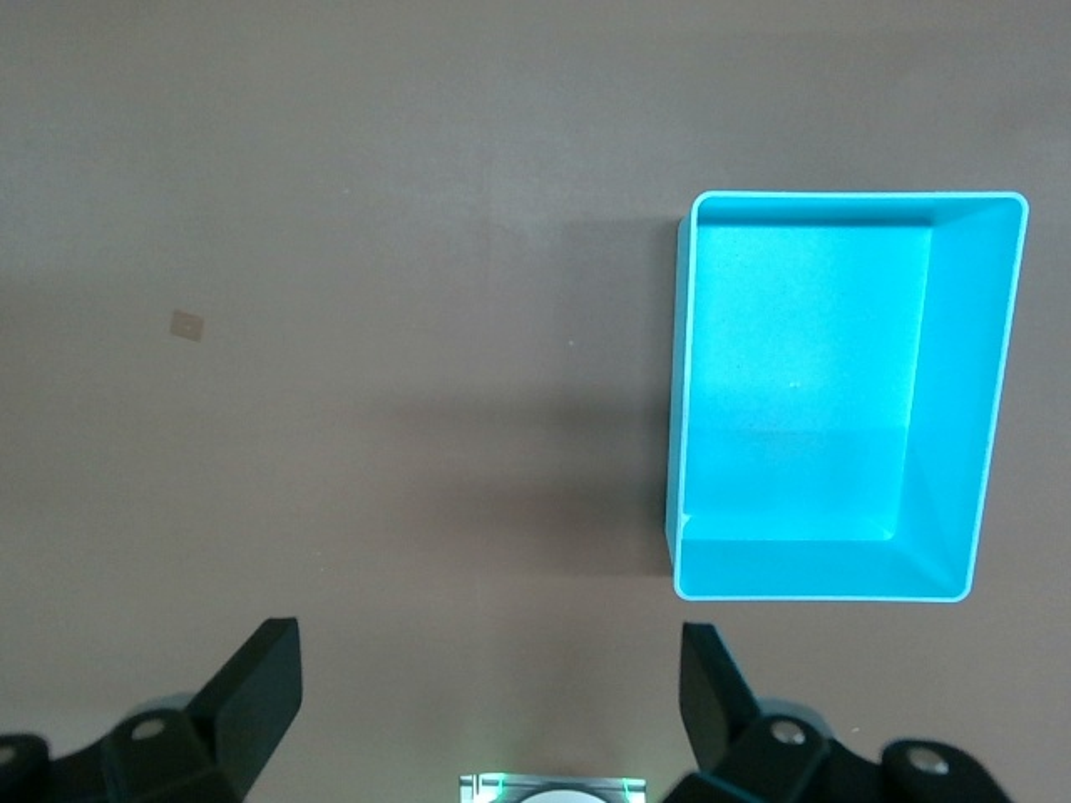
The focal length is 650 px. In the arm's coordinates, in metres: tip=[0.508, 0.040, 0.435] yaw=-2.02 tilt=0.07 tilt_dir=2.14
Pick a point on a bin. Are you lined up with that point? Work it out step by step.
Bin: pixel (854, 198)
Spot straight below the gripper: (539, 387)
Offset right in the picture ≈ 0.230 m
Offset up in the picture ≈ 0.151 m
Picture right, in the arm's axes = (cos(yaw), sin(yaw)) = (cos(-2.02), sin(-2.02)) = (-0.434, -0.901)
Picture up, in the arm's axes = (-sin(yaw), cos(yaw)) = (0.901, -0.434)
Move = offset right × picture right + offset up × picture up = 0.230 × (-0.434, -0.901) + 0.151 × (0.901, -0.434) = (0.036, -0.273) m
New position = tip + move = (0.508, 0.040) + (0.036, -0.273) = (0.544, -0.233) m
Distance to move = √(0.036² + (-0.273)²) = 0.275 m
Lined up (within 0.02 m)? 0.275 ≥ 0.02, so no
